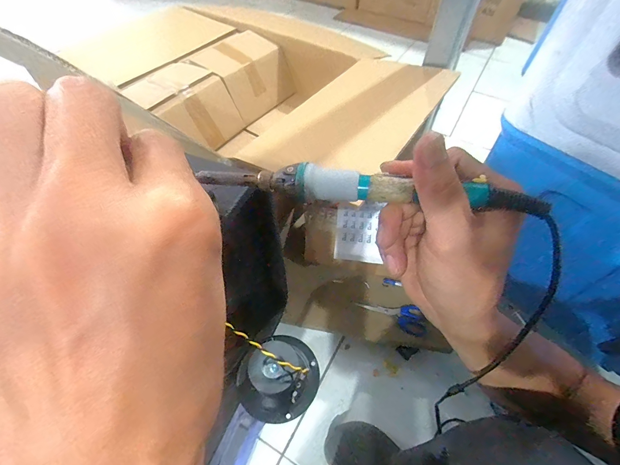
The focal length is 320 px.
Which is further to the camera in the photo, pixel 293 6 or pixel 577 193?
pixel 293 6

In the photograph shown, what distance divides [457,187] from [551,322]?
64.8 cm

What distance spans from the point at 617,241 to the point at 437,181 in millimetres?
509

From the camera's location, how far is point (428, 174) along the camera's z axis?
0.530 ft

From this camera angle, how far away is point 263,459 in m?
0.604

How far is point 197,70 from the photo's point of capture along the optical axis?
2.278 feet

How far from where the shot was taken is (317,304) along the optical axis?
0.703 meters

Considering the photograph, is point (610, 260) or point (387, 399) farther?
point (387, 399)

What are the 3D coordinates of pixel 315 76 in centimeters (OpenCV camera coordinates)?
(1.3, -39.5, 80.5)

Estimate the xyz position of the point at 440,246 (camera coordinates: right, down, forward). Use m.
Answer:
(0.071, 0.008, 0.174)

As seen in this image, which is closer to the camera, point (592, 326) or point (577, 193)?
point (577, 193)

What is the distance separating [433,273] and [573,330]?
0.632m

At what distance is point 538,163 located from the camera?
1.601 ft

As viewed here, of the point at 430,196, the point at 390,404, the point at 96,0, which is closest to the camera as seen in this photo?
the point at 430,196

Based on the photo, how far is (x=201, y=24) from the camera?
85.2 cm

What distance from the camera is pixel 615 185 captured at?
0.424 meters

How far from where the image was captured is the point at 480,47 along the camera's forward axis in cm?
176.1

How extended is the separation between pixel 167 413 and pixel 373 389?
27.20 inches

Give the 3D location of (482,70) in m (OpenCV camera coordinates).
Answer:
(0.895, -0.842, 1.659)

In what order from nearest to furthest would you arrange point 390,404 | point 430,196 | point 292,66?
point 430,196
point 390,404
point 292,66

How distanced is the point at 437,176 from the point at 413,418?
0.667m

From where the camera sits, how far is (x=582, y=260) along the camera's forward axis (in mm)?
534
